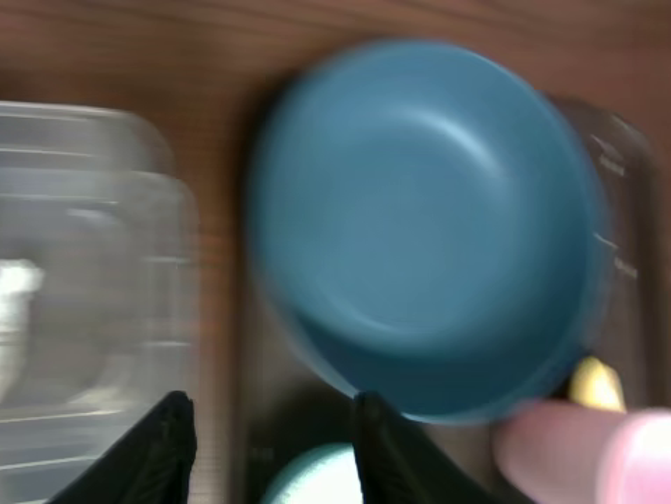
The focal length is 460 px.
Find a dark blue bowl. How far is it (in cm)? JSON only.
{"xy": [432, 240], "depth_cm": 29.1}
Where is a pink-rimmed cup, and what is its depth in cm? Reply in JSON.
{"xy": [601, 455], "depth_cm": 20.9}
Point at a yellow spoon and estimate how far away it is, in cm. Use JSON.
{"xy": [594, 381], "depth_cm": 29.2}
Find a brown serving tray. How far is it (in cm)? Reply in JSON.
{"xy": [287, 399], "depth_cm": 26.1}
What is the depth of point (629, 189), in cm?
32.7
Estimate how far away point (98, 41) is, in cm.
26.6
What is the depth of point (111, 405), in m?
0.240
